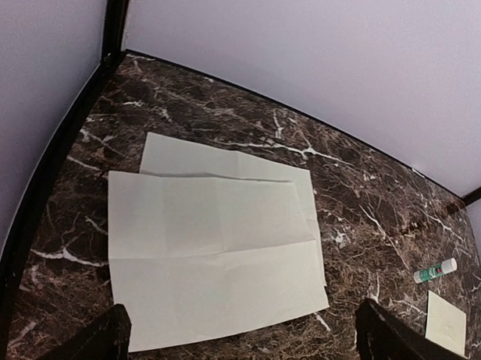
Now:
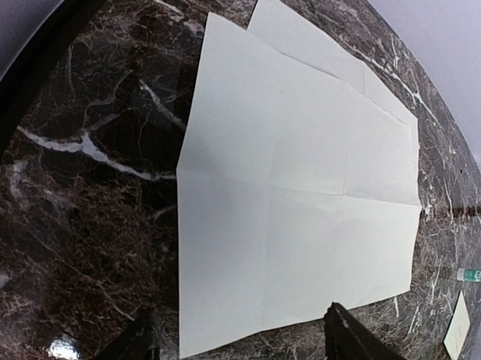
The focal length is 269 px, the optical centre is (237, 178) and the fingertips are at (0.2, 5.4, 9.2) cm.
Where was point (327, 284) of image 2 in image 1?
[229, 312]
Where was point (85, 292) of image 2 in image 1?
[75, 326]
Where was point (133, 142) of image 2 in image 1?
[87, 249]
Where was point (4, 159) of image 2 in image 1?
[27, 265]
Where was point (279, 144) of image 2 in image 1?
[169, 232]
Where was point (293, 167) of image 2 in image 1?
[181, 243]
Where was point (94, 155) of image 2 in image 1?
[70, 258]
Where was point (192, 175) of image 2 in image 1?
[118, 261]
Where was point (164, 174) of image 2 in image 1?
[105, 262]
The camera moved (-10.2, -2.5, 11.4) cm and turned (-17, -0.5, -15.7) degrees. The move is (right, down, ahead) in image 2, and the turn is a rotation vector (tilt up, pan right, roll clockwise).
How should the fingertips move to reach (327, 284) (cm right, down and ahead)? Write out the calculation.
In image 1: (229, 312)
Lens distortion: too large to triangulate
Estimated depth ≈ 18.4 cm
Right of the camera ≈ 6.8 cm
Down from the camera ≈ 7.9 cm
Offset = (right, down, depth) - fingertips = (6.8, 7.9, 18.4) - (0.2, 5.4, 9.2) = (6.6, 2.5, 9.2) cm
Would the fingertips close on that exact spot? no
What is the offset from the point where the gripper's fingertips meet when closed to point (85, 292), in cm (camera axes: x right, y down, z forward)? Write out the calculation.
In image 1: (75, 326)
Lens distortion: too large to triangulate
Estimated depth ≈ 11.1 cm
Right of the camera ≈ -7.6 cm
Down from the camera ≈ 5.7 cm
Offset = (right, down, depth) - fingertips = (-7.6, 5.7, 11.1) - (0.2, 5.4, 9.2) = (-7.8, 0.3, 1.9) cm
Would the fingertips close on that exact spot? no
